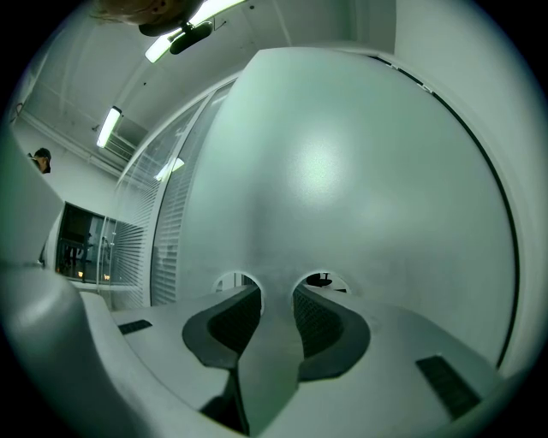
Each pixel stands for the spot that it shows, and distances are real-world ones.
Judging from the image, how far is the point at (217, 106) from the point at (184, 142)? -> 11.5 in
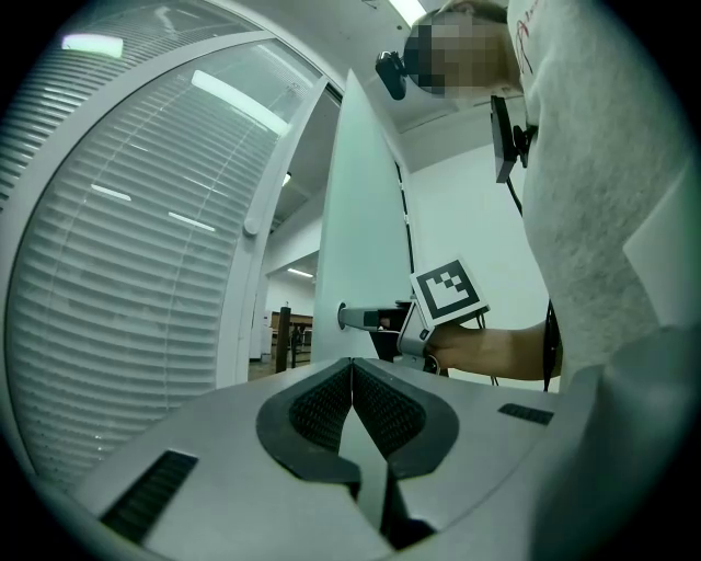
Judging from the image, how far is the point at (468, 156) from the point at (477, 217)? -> 29.3 in
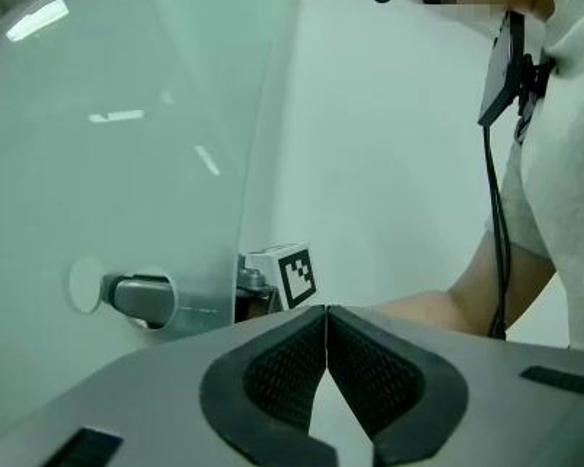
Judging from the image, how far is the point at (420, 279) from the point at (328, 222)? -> 10.9 in
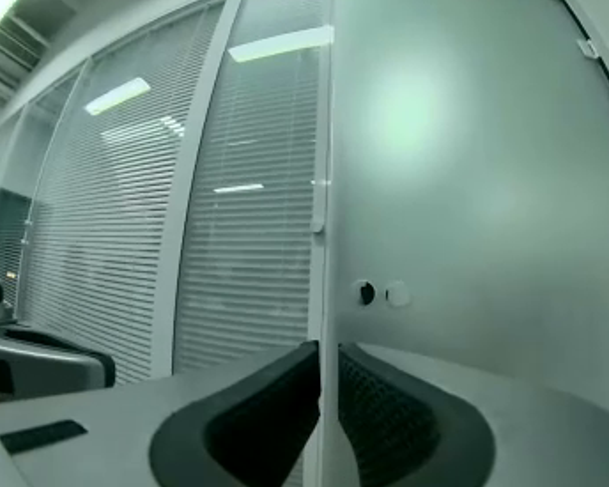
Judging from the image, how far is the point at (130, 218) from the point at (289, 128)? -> 24.2 in
